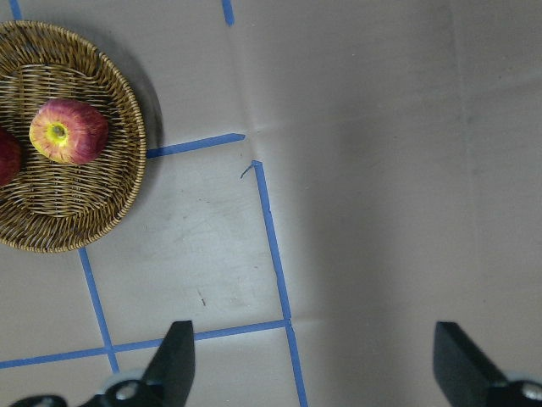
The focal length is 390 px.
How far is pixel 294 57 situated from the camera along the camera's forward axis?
0.436m

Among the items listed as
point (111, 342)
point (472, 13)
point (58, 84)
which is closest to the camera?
point (472, 13)

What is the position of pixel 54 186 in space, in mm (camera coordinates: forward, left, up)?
(471, 265, 20)

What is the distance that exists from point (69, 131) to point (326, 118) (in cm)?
27.7

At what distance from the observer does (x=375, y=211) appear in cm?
46.1

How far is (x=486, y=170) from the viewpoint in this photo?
44.8 cm

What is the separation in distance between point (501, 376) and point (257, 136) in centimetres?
37.4

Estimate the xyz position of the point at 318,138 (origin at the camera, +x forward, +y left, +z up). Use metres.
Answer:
(0.450, -0.051, 0.074)

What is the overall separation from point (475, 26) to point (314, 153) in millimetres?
220

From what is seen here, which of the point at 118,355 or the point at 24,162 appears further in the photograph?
the point at 118,355

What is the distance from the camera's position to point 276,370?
50.4 cm

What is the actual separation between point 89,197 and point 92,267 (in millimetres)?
89

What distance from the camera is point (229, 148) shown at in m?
0.457

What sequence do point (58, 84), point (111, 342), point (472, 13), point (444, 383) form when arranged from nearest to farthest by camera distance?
point (444, 383)
point (472, 13)
point (58, 84)
point (111, 342)

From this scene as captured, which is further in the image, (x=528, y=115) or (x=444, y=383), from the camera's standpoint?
(x=528, y=115)

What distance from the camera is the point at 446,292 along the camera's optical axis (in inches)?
18.65

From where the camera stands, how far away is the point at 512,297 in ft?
1.546

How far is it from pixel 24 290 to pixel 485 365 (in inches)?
21.55

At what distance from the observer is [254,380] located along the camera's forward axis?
0.508m

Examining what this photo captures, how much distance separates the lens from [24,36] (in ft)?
1.383

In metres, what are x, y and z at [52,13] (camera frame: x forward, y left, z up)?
(0.440, 0.252, 0.214)

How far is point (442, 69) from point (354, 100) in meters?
0.101

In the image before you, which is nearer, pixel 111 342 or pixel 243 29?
pixel 243 29
